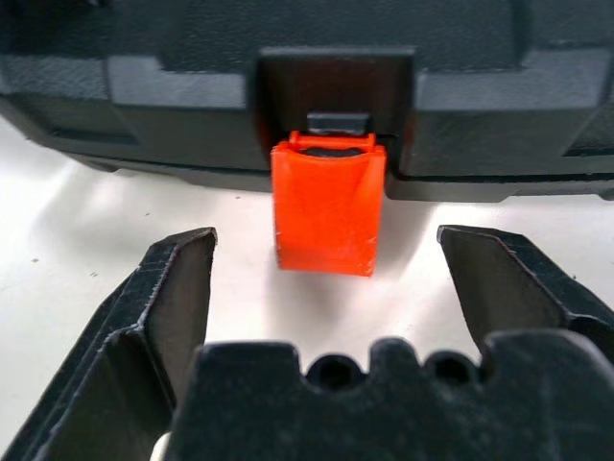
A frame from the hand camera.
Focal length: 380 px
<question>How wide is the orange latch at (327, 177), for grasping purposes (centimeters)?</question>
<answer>2.7 cm</answer>
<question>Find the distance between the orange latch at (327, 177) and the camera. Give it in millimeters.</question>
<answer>92 mm</answer>
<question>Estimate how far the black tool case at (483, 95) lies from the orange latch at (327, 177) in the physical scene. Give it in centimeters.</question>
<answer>3.7 cm</answer>
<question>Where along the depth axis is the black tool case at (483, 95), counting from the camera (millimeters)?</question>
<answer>77 mm</answer>
